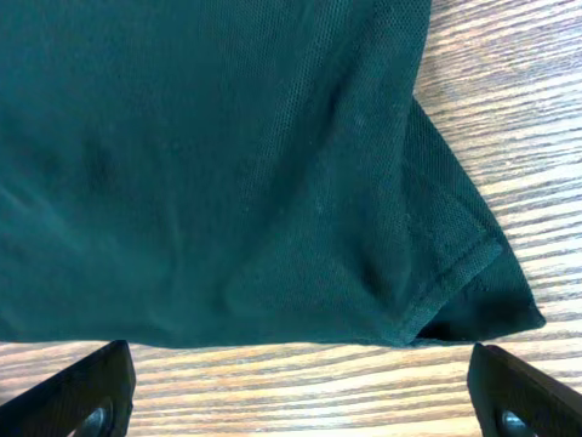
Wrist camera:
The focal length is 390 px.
tool tip to the dark fabric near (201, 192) along axis ... 7 centimeters
the dark fabric left-right relation to gripper ... left
